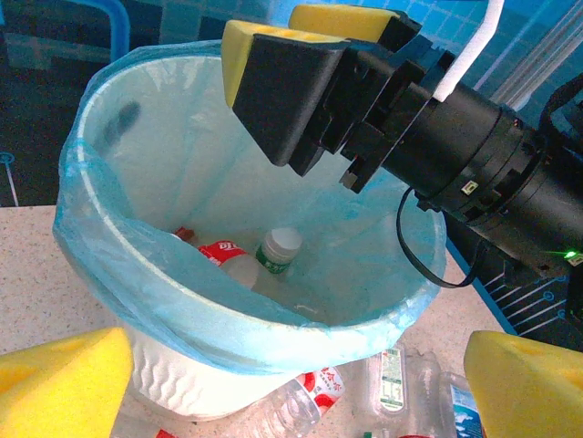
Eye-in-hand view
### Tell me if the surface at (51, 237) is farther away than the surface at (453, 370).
no

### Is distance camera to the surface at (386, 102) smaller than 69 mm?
no

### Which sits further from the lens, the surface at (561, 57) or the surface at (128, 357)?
surface at (561, 57)

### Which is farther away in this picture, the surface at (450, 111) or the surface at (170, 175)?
surface at (170, 175)

